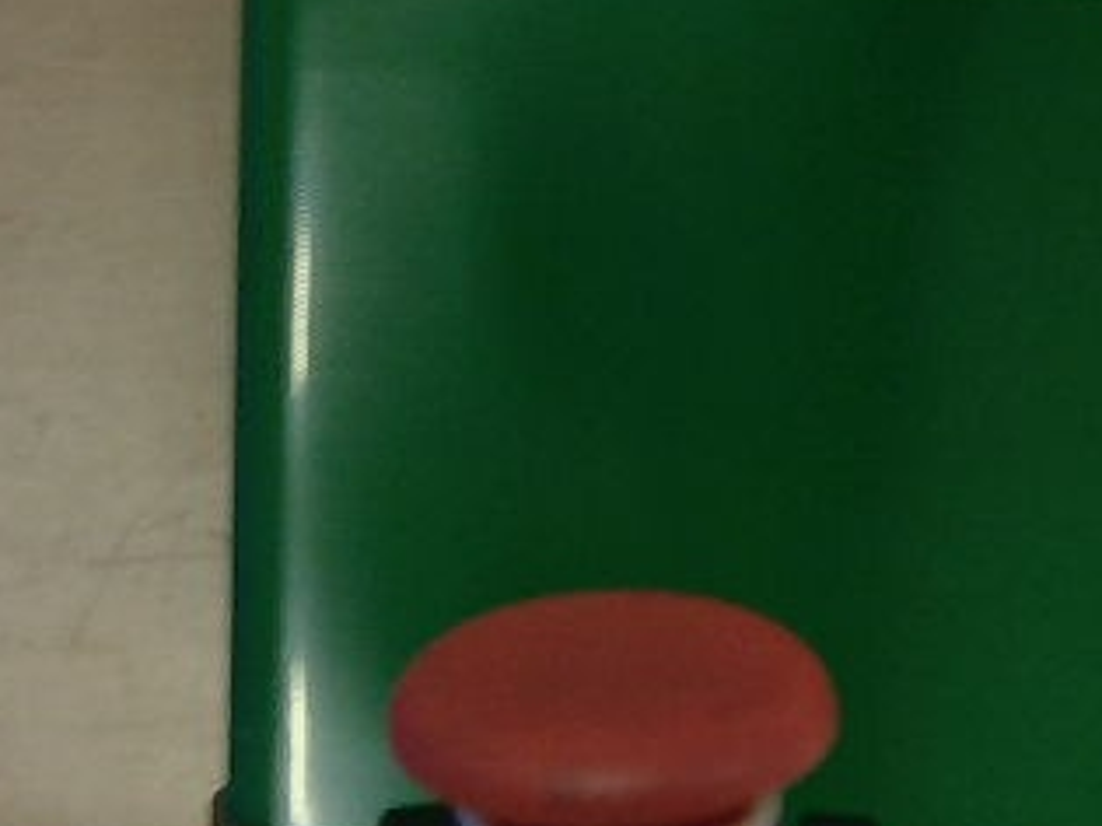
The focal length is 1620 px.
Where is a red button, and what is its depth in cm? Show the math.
Location: (606, 722)
Edge pixels: (393, 724), (834, 724)
Apparent size = 834 - 393 = 441 px
Physical size ≈ 4.0 cm
Depth = focal length · physical size / apparent size = 1620 · 4.0 / 441 = 14.7 cm
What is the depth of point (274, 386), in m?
0.273
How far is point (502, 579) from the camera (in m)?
0.279
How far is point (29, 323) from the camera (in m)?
0.340
